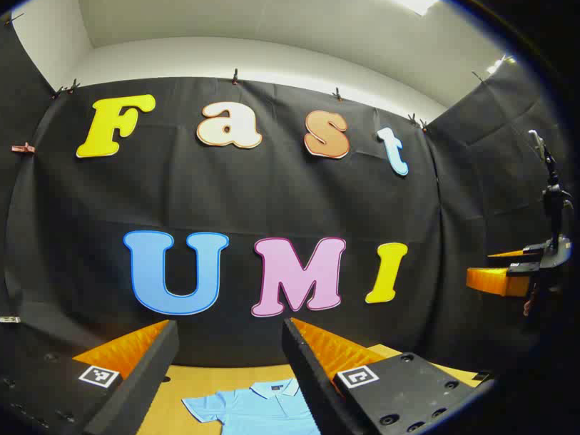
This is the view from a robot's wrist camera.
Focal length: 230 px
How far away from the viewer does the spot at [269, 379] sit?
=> 25.0 in.
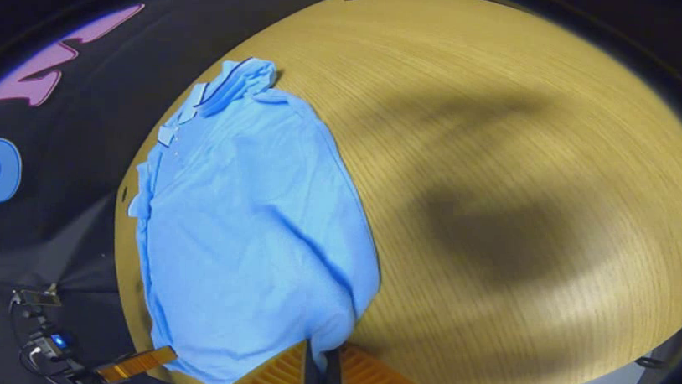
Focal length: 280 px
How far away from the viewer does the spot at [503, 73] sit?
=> 5.8 in.
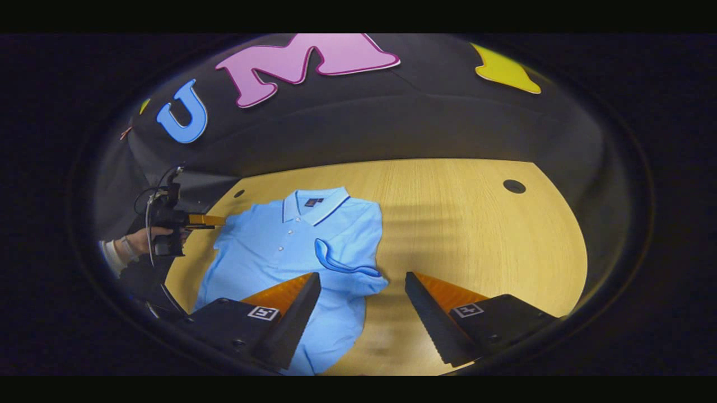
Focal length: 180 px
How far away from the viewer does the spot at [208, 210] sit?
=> 24.4 in.
